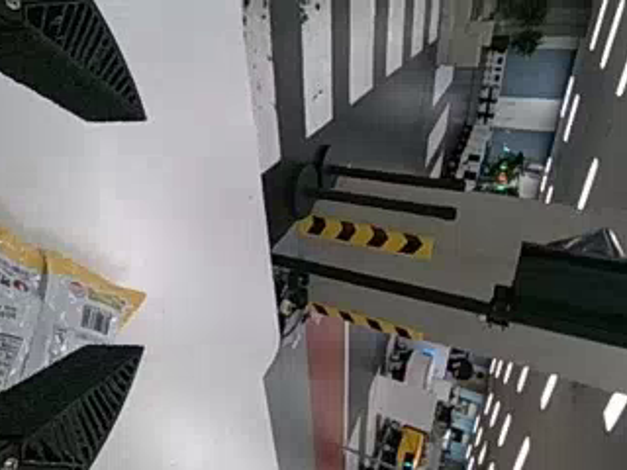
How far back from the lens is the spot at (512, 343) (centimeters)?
About 242.0 cm from the camera.

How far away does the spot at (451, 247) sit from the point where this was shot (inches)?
94.5 in.

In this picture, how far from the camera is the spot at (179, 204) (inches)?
It's roughly 17.0 in from the lens.

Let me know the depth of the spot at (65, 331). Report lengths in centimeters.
The spot at (65, 331) sits about 32.7 cm away.

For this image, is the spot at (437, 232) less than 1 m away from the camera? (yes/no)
no

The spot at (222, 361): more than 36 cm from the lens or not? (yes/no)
yes

